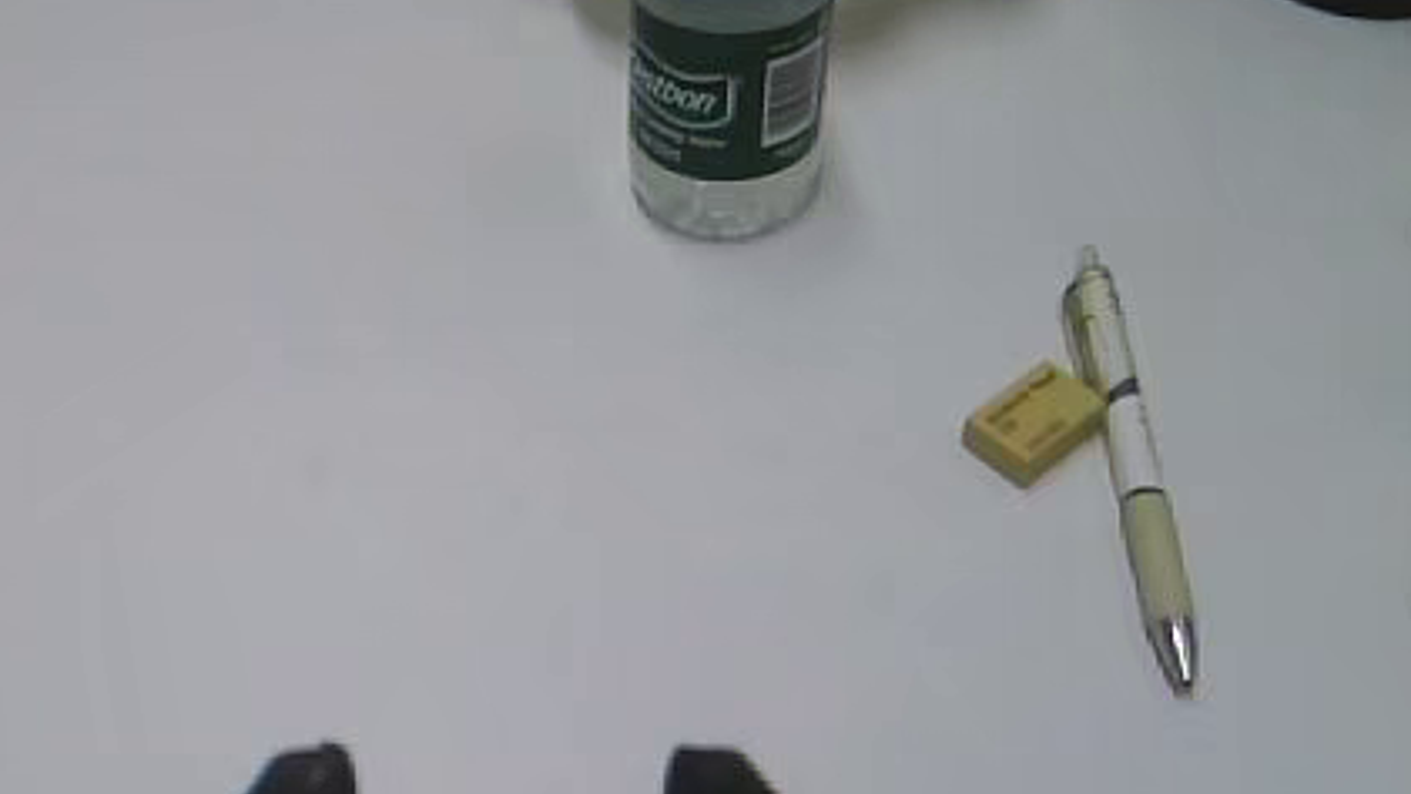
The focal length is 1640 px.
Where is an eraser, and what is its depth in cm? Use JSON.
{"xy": [1020, 433], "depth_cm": 43.3}
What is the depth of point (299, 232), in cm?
52.0
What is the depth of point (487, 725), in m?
0.397
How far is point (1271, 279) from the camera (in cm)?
47.7
